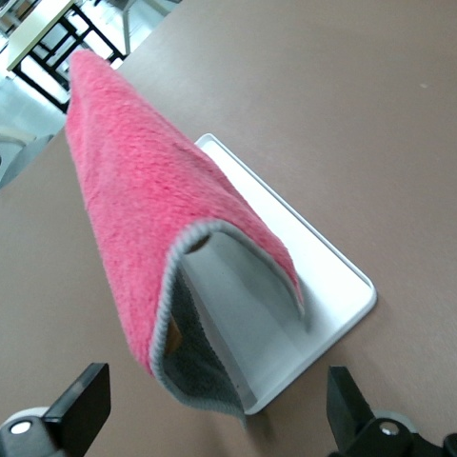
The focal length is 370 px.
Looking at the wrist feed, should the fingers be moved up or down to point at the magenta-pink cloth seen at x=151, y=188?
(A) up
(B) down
A
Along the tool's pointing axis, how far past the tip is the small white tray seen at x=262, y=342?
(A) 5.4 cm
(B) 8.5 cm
A
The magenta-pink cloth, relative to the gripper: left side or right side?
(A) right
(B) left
B
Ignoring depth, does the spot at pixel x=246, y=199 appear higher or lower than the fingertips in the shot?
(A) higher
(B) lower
A
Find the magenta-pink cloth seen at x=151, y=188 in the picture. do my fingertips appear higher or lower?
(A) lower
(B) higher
A
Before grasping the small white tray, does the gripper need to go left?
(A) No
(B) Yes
A
